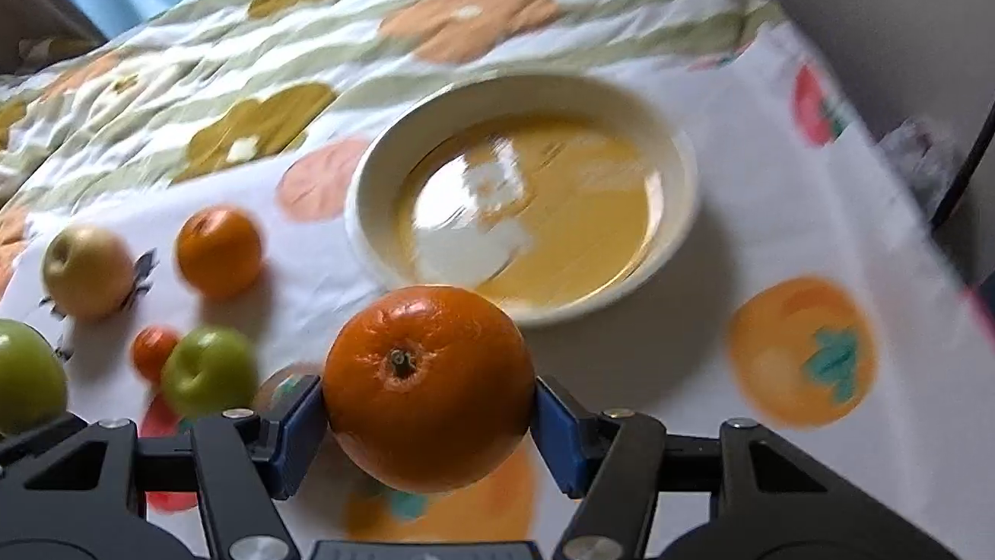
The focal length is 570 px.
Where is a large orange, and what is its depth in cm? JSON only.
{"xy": [430, 373], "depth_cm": 12.0}
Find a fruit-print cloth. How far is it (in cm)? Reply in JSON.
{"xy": [806, 308], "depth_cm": 24.6}
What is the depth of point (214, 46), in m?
1.054
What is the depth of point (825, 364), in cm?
22.5
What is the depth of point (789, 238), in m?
0.273
